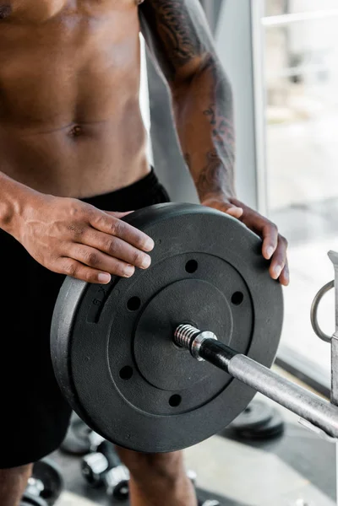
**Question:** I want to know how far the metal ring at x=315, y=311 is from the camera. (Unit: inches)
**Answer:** The metal ring at x=315, y=311 sits about 56.1 inches away.

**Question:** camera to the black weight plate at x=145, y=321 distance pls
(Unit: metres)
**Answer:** It's roughly 1.483 metres from the lens.

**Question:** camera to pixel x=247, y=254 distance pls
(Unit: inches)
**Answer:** It's roughly 60.4 inches from the lens.

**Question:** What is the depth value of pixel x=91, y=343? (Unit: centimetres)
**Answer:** 143.6 centimetres.

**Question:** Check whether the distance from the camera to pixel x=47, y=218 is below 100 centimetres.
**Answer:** No

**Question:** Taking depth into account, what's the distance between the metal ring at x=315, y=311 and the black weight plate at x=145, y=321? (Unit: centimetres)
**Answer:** Straight line: 23.2 centimetres.

